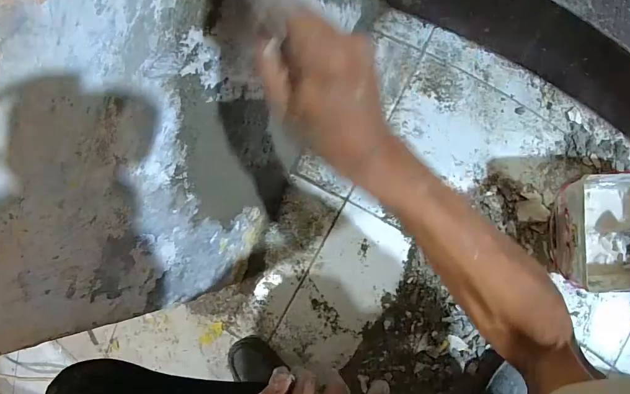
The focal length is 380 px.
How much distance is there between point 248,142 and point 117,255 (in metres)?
0.22

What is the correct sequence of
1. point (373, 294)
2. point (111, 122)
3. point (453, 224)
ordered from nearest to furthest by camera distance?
1. point (111, 122)
2. point (453, 224)
3. point (373, 294)

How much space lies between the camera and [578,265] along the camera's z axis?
1.482 ft

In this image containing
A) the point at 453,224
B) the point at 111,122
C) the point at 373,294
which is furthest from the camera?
the point at 373,294

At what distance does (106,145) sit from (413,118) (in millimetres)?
505

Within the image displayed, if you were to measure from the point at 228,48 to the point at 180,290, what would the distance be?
0.29 meters

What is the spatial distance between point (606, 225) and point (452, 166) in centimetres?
30.6

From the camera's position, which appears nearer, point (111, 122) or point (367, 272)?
point (111, 122)

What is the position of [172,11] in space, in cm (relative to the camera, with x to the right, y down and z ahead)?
(-9.3, -13.2, 22.9)

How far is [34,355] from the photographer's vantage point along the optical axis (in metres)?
0.75

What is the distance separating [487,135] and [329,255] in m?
0.34

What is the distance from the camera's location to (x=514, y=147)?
23.02 inches

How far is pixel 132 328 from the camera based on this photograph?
0.69 metres

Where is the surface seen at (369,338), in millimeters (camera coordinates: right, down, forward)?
(94, 232, 601)

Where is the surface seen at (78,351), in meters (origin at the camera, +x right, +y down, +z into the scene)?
(-0.550, 0.342, 0.709)

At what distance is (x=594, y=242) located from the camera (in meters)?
0.50

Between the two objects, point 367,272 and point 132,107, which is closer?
point 132,107

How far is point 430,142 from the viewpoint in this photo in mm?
612

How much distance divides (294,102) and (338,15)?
33.3cm

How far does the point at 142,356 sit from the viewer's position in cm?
66.8

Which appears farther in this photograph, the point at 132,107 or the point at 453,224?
the point at 453,224

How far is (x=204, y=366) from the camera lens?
643 millimetres

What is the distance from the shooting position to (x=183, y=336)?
0.66 meters
